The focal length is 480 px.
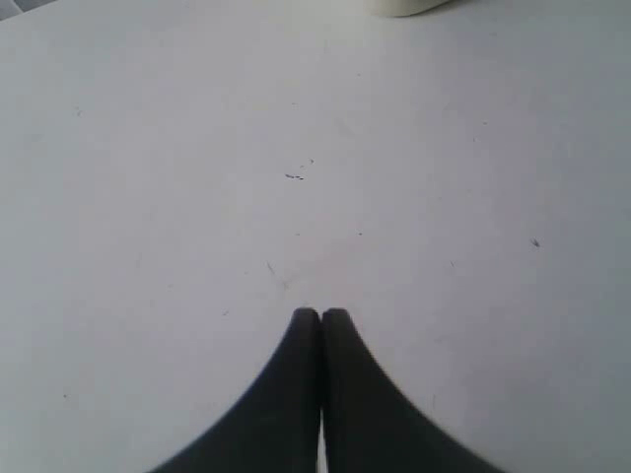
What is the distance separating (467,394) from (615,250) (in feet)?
0.32

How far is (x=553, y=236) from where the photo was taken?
0.23 m

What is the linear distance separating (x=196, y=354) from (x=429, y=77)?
0.24m

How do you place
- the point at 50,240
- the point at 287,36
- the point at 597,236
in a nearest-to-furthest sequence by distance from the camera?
the point at 597,236
the point at 50,240
the point at 287,36

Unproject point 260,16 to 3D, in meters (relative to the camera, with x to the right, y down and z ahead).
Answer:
(-0.051, -0.192, 0.471)

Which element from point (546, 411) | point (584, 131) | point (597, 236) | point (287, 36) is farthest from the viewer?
point (287, 36)

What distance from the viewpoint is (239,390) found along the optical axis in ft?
0.74

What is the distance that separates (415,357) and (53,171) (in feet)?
1.02

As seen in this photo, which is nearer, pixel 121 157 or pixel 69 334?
pixel 69 334

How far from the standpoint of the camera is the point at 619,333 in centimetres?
19.6

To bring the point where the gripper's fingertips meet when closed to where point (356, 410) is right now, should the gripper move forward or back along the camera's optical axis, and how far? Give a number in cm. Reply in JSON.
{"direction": "back", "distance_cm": 4.5}

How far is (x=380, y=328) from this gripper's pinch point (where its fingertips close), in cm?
11.2

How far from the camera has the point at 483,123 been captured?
29.8 centimetres

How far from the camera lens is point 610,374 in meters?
0.19

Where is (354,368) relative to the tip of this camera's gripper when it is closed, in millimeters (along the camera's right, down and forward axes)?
(6, -4, -32)

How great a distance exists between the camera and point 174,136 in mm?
374

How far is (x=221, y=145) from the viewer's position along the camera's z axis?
0.35 meters

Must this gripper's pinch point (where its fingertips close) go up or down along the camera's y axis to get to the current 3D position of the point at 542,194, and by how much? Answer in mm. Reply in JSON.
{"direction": "up", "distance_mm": 42}

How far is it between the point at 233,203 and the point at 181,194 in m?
0.04

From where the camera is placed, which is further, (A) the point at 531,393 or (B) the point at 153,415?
(B) the point at 153,415

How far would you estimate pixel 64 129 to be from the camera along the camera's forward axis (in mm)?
418

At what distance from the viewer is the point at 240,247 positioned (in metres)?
0.28

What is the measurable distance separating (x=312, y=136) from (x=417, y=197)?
0.10m

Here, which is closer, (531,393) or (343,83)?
(531,393)

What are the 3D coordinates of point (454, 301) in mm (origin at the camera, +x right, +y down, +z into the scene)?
(65, 40, 225)

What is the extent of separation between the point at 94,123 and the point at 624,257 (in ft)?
1.28

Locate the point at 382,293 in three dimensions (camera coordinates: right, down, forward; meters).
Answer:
(0.033, 0.038, 0.237)
